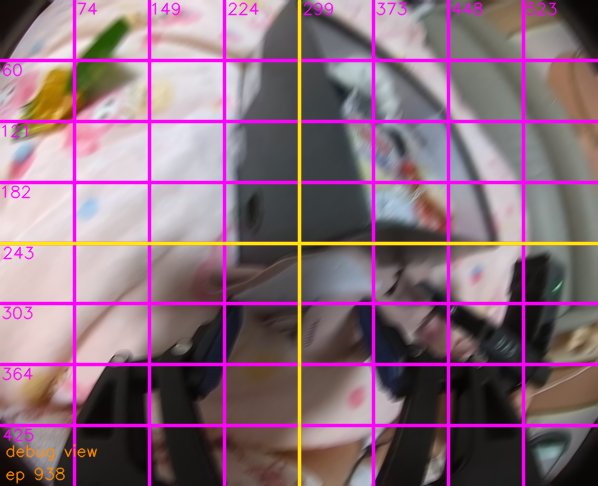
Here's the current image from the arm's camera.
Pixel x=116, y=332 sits 8.7 centimeters from the camera.
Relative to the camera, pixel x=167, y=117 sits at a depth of 13.0 centimeters.
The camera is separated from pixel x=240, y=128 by 15.4 centimeters.
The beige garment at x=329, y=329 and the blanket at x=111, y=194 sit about 14.4 centimeters from each other.
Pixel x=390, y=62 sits 18.9 centimeters from the camera.
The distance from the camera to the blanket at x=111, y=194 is 10.0 centimeters.
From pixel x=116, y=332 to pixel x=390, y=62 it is 34.6 centimeters.
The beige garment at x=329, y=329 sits 11.0 centimeters from the camera.
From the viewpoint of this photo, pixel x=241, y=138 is 14.9 centimeters away.
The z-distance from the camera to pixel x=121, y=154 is 10.9 centimeters.
